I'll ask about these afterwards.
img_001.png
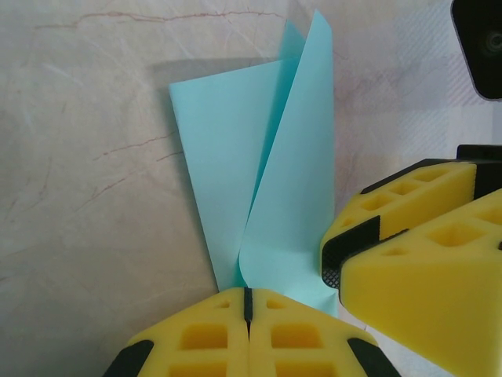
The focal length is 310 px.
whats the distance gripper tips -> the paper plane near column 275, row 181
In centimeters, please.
4.0cm.
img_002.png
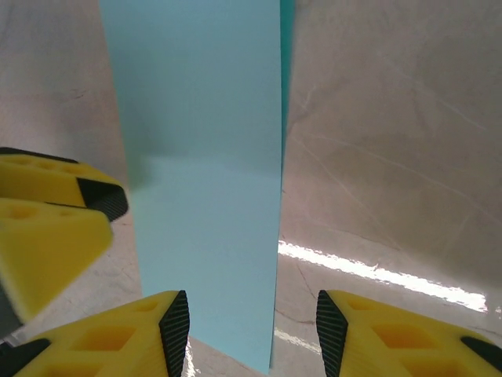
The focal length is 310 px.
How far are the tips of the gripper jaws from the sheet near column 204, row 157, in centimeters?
7.2cm from the fingertips.
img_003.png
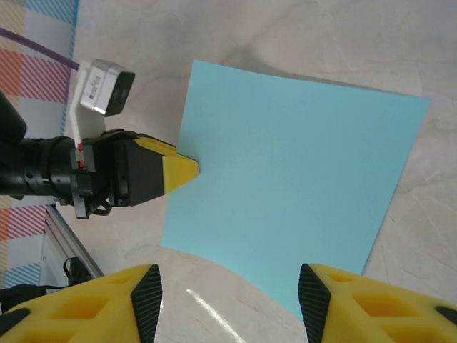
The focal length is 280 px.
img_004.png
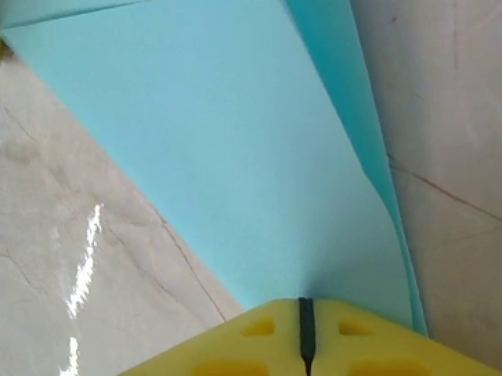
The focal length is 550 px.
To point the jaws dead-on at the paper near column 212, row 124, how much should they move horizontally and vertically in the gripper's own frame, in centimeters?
Move the gripper 1.7cm left and 3.2cm up.
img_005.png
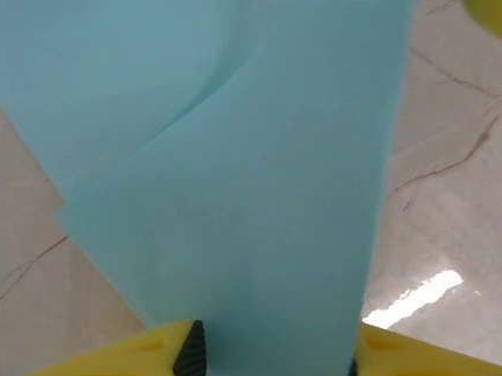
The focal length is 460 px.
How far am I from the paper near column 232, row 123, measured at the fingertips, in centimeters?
Distance is 4.6cm.
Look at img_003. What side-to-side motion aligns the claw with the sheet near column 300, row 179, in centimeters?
Best guess: 6.1cm right.
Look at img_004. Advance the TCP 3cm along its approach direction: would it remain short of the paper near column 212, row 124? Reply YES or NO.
NO
